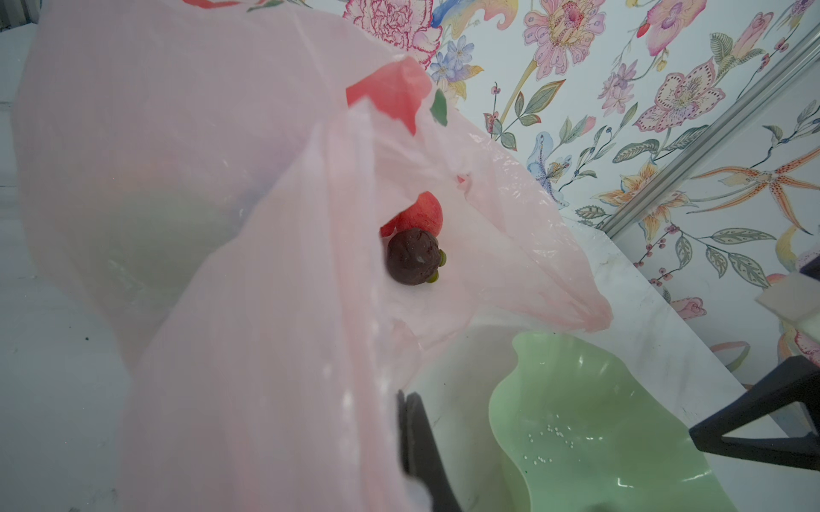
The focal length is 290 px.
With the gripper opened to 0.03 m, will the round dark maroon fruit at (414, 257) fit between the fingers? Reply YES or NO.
NO
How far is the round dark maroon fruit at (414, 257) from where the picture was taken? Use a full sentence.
The camera is separated from the round dark maroon fruit at (414, 257) by 0.288 m.
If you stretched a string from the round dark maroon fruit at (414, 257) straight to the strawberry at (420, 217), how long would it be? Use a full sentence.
Going straight from the round dark maroon fruit at (414, 257) to the strawberry at (420, 217) covers 0.051 m.
